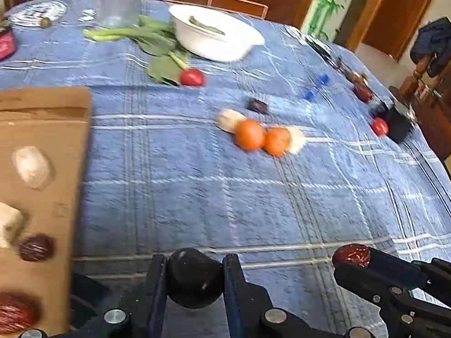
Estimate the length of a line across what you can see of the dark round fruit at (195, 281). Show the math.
Physical size ≈ 2.7 cm
Edge pixels: (195, 248), (195, 309)
Size in the image = 309 - 248 = 61 px
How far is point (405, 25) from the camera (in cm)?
306.8
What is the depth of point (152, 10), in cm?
48.5
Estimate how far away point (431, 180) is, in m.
0.341
